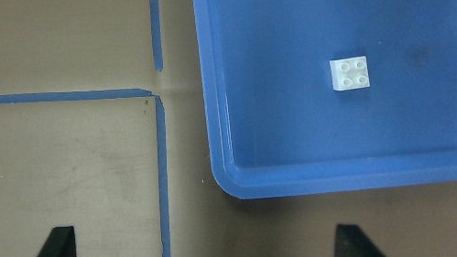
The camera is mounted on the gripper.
From the image, the width of the white block is estimated at 3.6 centimetres.
